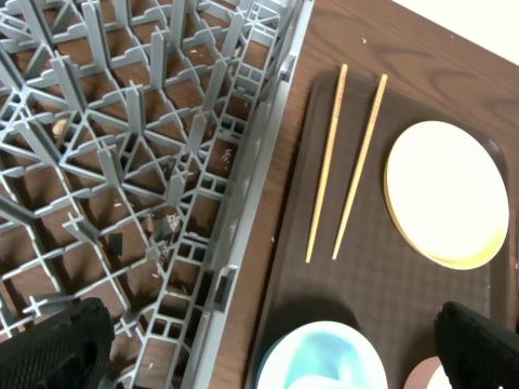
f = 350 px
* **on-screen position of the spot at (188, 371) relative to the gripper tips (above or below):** below
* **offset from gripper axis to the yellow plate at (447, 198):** right by 0.22 m and down by 0.13 m
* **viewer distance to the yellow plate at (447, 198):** 0.44 m
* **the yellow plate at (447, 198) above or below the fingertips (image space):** above
